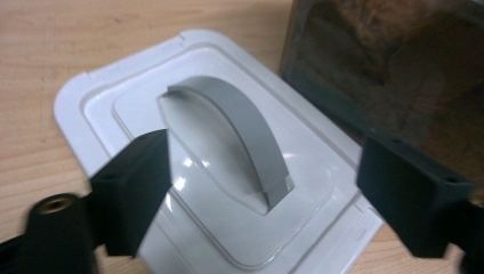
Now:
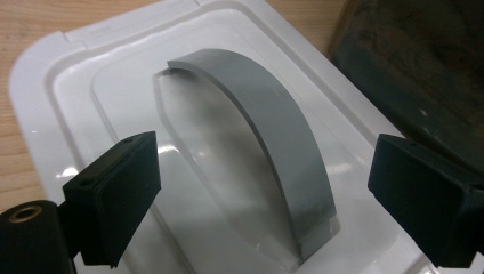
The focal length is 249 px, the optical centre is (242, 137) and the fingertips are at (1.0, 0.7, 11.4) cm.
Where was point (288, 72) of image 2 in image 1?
[252, 89]
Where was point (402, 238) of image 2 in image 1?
[338, 188]
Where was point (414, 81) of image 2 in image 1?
[334, 85]
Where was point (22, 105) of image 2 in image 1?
[65, 124]
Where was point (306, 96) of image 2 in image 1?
[266, 104]
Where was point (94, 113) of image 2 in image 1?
[117, 126]
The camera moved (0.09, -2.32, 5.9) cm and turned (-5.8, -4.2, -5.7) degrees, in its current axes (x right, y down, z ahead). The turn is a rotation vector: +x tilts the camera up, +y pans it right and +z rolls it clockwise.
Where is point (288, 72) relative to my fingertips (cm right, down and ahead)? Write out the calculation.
Same point in image 1: (252, 89)
Lens distortion: small
With the camera's turn undone = (252, 89) rotated by (5.8, 4.2, 5.7) degrees = (277, 64)
Disparity in x = 277 - 288 = -11 px
Pixels from centre = 277 - 242 = 35 px
Depth = (focal length · move right - pixels from centre · move ahead) / disparity = (249 · 0.09 - 35 · 5.9) / (-11) = (22.41 - 206.5) / (-11) = -184.09 / (-11) = 16.7 cm
Right of the camera = (x - centre x) · depth / focal length = (288 - 242) · 16.7 / 249 = 3.1 cm
Down from the camera = (y - centre y) · depth / focal length = (72 - 137) · 16.7 / 249 = -4.4 cm
Offset = (right, down, depth) - fingertips = (3.1, -4.4, 16.7) - (1.0, 0.7, 11.4) = (2.1, -5.1, 5.3) cm
Between the fingers? no
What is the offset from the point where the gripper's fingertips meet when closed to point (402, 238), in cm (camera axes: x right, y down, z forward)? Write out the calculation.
Same point in image 1: (338, 188)
Lens distortion: small
With the camera's turn undone = (338, 188) rotated by (5.8, 4.2, 5.7) degrees = (353, 174)
Disparity in y = 174 - 238 = -64 px
Pixels from centre = 174 - 137 = 37 px
Depth = (focal length · move down - pixels from centre · move ahead) / disparity = (249 · (-2.32) - 37 · 5.9) / (-64) = (-577.68 - 218.3) / (-64) = -795.98 / (-64) = 12.4 cm
Right of the camera = (x - centre x) · depth / focal length = (402 - 242) · 12.4 / 249 = 8.0 cm
Down from the camera = (y - centre y) · depth / focal length = (238 - 137) · 12.4 / 249 = 5.0 cm
Offset = (right, down, depth) - fingertips = (8.0, 5.0, 12.4) - (1.0, 0.7, 11.4) = (7.0, 4.3, 1.0) cm
Between the fingers? no
